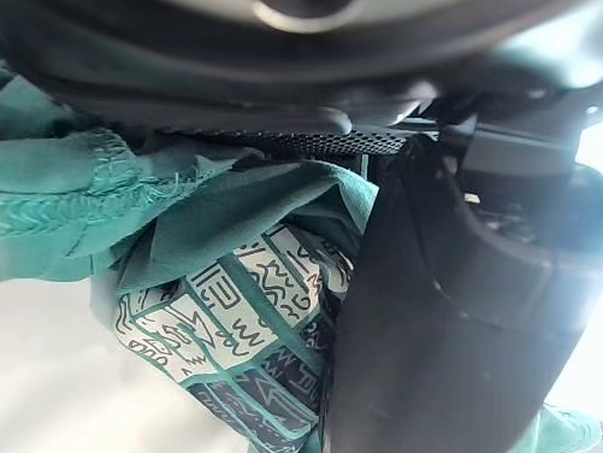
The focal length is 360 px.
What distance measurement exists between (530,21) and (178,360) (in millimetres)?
102

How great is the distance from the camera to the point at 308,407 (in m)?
0.094

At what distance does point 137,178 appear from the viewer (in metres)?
0.079

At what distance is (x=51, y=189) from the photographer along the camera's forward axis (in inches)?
2.65

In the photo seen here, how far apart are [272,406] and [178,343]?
0.030 metres

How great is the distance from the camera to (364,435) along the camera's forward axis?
0.066m

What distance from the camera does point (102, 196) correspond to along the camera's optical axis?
75 mm

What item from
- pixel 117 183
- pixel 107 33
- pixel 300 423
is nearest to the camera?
pixel 107 33

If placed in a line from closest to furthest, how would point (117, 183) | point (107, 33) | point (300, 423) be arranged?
point (107, 33)
point (117, 183)
point (300, 423)

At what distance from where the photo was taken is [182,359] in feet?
0.316

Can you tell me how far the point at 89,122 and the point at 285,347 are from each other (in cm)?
6.7

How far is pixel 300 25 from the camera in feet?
0.150

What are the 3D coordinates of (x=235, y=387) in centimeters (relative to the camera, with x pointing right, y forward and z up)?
(-1.8, 9.6, -4.3)

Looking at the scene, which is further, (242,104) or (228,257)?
(228,257)

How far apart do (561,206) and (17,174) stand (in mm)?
89

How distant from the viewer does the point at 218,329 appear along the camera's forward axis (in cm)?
9.1

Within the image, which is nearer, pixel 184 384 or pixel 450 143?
pixel 450 143

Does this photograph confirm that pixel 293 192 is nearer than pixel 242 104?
No

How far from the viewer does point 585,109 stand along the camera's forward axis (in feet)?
0.168

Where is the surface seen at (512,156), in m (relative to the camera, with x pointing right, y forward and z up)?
(0.030, 0.051, 0.010)

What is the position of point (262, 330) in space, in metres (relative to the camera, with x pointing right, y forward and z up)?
(-0.010, 0.089, -0.026)

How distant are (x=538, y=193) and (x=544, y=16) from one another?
2.3cm

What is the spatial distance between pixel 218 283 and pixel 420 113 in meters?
0.060
